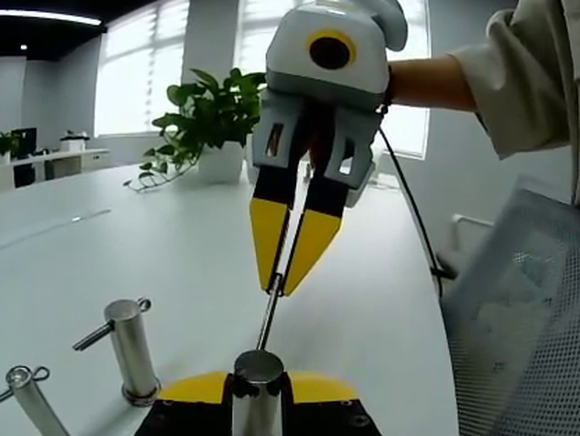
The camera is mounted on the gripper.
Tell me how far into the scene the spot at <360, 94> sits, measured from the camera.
17.1 cm
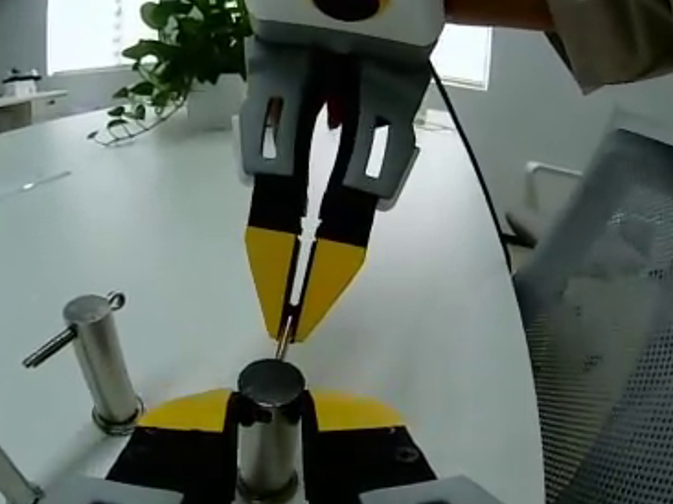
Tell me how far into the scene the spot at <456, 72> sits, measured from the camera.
214.2 cm
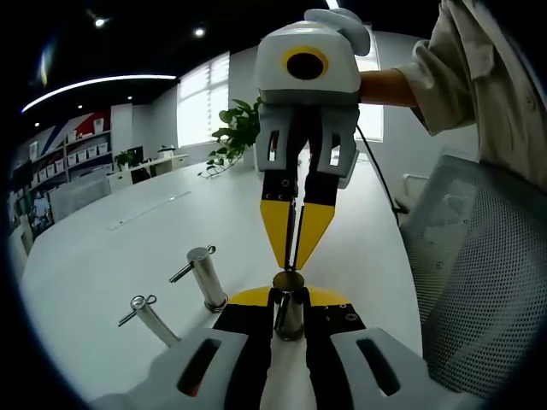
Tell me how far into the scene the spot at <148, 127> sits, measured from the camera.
379.6 cm
